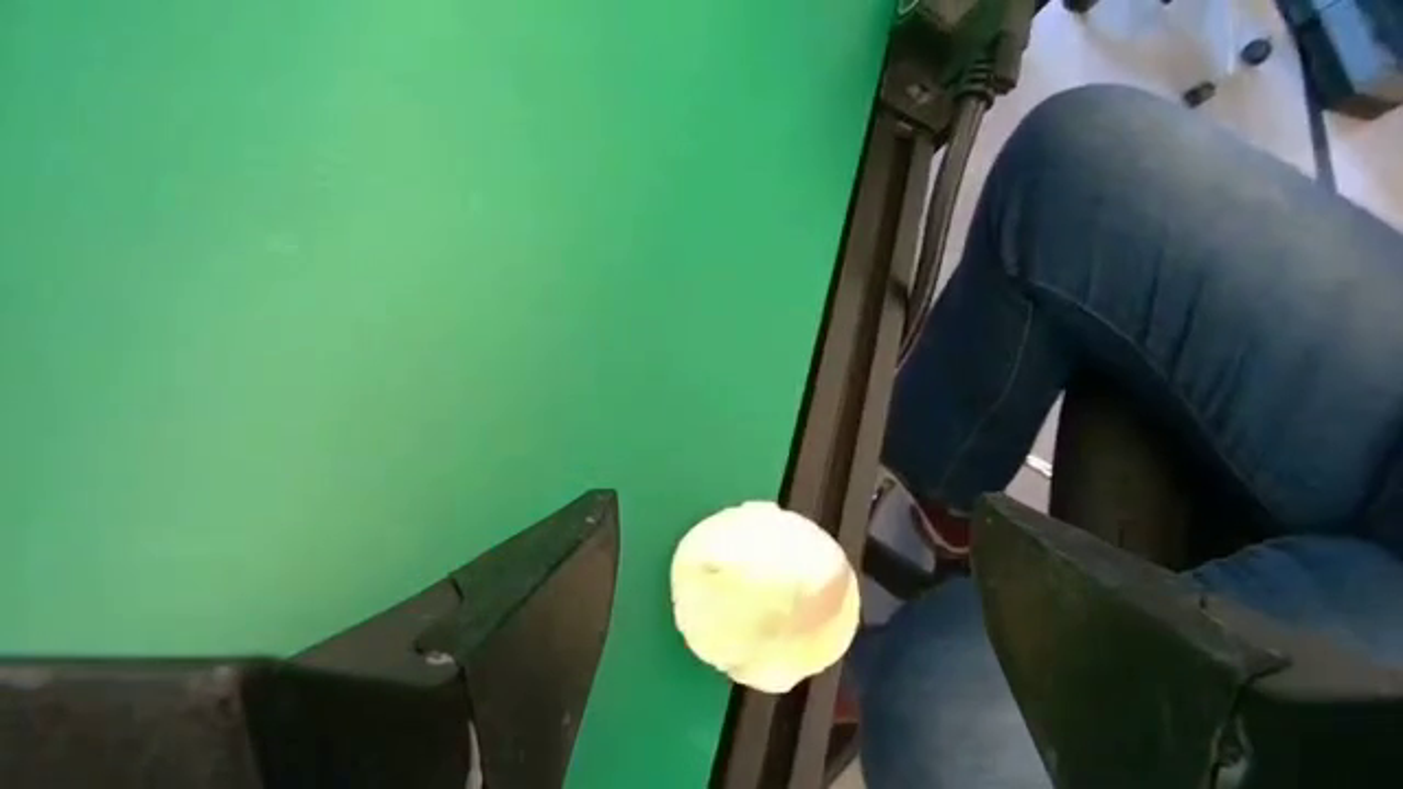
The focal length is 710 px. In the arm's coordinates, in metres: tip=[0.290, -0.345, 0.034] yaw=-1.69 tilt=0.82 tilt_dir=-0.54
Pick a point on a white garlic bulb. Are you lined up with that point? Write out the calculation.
White garlic bulb: at (768, 605)
Going straight down, the gripper lands at: (731, 544)
Error right in the image ≈ 0.005 m
Error up in the image ≈ -0.009 m
Image right, in the arm's axes = (cos(yaw), sin(yaw)) = (cos(-1.69), sin(-1.69)) = (-0.119, -0.993)
Image up, in the arm's axes = (-sin(yaw), cos(yaw)) = (0.993, -0.119)
Move = error right * image right + error up * image up = 0.005 * (-0.119, -0.993) + (-0.009) * (0.993, -0.119) = (-0.010, -0.004) m
Target = tip + move = (0.290, -0.345) + (-0.010, -0.004) = (0.280, -0.349) m
Distance to move = sqrt((-0.010)^2 + (-0.004)^2) = 0.011 m
Lined up (within 0.02 m)? 0.011 < 0.02, so yes
